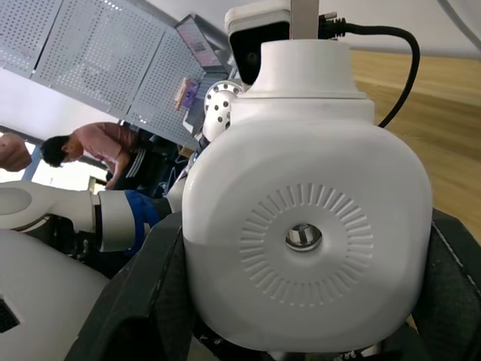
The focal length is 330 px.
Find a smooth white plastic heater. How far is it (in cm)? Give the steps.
Pixel: (307, 202)
Edges: (307, 40), (307, 351)
Apparent span = 351 - 40 = 311 px
Real span ≈ 7.2 cm
Depth = focal length · real span / apparent span = 330 · 7.2 / 311 = 7.6 cm
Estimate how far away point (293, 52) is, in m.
0.07
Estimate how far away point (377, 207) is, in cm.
7.1
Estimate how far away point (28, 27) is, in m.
1.11
